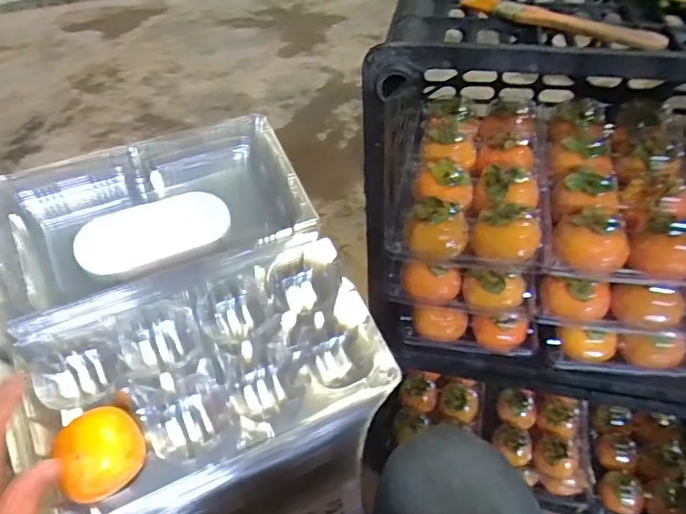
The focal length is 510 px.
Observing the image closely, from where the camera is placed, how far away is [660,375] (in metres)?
0.50

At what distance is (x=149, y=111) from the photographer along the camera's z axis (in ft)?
5.35

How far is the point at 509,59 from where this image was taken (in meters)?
0.32

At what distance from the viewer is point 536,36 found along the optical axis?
1.176 ft

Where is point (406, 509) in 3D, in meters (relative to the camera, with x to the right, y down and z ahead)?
(0.049, 0.195, 0.391)

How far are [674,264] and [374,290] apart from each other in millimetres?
260

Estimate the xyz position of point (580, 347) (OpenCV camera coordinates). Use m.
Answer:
(0.242, 0.093, 0.520)

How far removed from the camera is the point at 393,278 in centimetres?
52.2

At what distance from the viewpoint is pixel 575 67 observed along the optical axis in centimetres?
31.0

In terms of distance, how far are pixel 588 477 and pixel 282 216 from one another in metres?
0.61

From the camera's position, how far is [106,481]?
0.32 metres

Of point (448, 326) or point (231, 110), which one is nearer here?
point (448, 326)

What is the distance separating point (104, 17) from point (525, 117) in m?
2.21

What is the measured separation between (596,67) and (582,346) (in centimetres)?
30.6

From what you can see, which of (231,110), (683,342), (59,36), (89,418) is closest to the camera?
(89,418)

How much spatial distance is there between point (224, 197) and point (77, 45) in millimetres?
1893

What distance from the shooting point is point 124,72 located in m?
1.82

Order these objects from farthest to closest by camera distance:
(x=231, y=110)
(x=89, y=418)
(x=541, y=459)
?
1. (x=231, y=110)
2. (x=541, y=459)
3. (x=89, y=418)

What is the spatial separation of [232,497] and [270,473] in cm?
4.4

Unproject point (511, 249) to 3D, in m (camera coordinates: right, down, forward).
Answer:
(0.148, -0.006, 0.449)

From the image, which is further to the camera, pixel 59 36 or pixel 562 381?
pixel 59 36

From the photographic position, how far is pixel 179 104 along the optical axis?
165.5cm

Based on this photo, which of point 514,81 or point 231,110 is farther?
point 231,110
